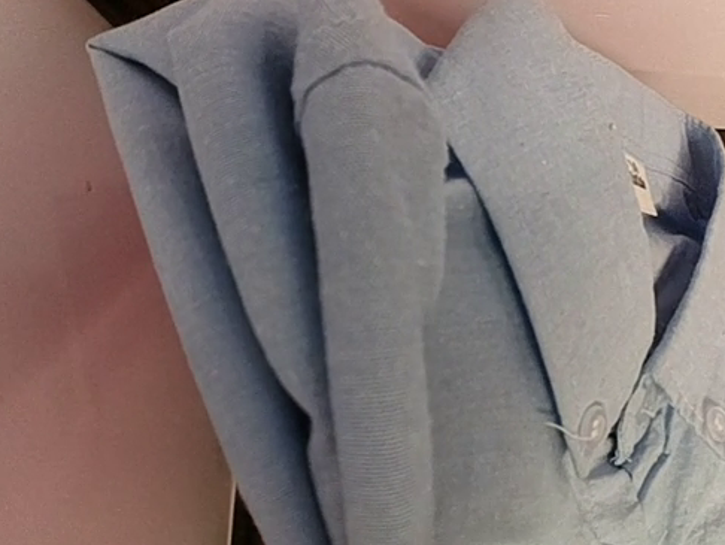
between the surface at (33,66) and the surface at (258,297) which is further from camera the surface at (33,66)
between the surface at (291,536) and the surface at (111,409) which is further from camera the surface at (111,409)
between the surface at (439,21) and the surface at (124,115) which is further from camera the surface at (439,21)
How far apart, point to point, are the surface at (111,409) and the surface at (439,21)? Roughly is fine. 10 inches
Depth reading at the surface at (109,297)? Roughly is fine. 9 inches
